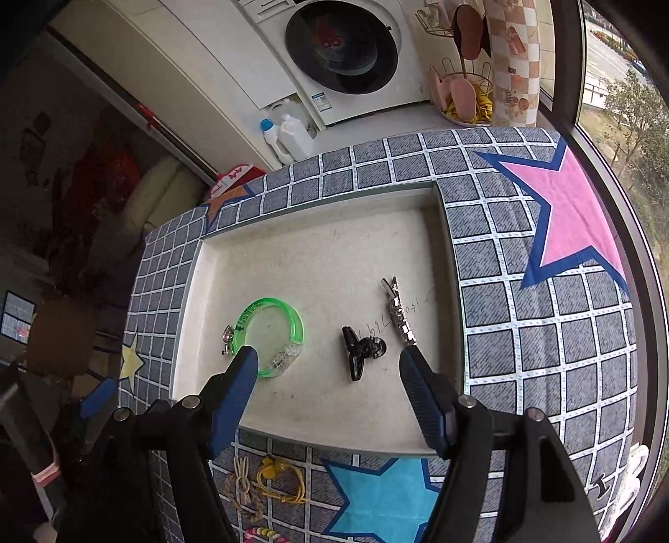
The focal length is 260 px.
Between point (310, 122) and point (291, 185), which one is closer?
point (291, 185)

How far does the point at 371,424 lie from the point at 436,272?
5.24 inches

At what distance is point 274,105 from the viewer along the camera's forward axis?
3.603ft

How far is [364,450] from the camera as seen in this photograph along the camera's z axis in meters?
0.146

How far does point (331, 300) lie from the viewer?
0.230m

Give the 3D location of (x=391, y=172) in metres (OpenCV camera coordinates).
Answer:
(0.070, -0.123, 0.255)

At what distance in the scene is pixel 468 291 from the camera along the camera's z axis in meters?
0.184

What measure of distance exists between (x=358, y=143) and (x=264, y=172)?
48.0cm

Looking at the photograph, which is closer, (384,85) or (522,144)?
(522,144)

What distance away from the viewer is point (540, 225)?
0.554 ft

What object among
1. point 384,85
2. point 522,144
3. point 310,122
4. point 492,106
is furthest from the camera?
point 310,122

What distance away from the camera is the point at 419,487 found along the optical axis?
5.65 inches

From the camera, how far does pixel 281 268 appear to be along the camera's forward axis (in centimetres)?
26.8

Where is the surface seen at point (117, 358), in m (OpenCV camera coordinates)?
(-1.426, 0.495, 1.258)

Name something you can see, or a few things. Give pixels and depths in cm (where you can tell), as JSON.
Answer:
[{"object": "yellow hair tie", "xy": [278, 478]}, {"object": "beige braided hair tie", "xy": [241, 487]}, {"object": "window", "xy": [619, 84]}, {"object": "small silver charm", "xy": [227, 339], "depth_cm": 25.6}, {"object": "sparkly silver hair clip", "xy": [399, 311], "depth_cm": 19.1}, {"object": "shallow white tray", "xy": [197, 293], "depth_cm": 29.6}]

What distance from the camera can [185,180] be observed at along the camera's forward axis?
1.122 metres

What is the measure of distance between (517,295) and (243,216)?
0.332 metres
